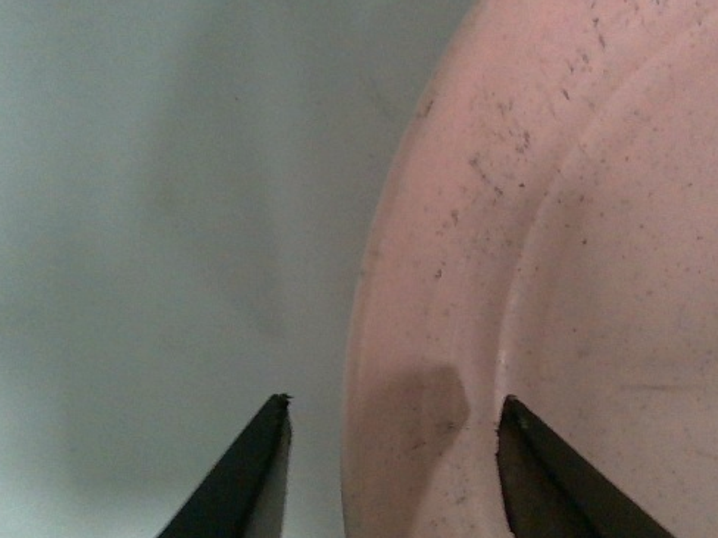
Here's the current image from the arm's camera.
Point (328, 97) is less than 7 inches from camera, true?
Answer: Yes.
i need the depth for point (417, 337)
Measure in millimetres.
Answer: About 98 millimetres from the camera.
